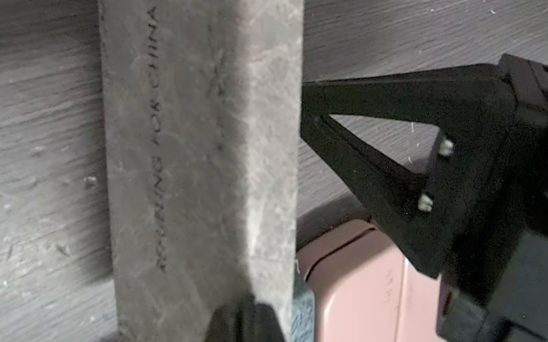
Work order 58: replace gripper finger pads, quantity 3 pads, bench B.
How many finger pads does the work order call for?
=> 3 pads
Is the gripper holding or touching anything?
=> It appears to be touching a grey, marbled-looking block or box with printed lettering on its side.
How far away does the spot located at 193,14 sit from the point where this was shot? A rough figure will do.
=> That's 85 mm.
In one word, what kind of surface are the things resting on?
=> Table
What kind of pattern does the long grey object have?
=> A marbled, veined pattern
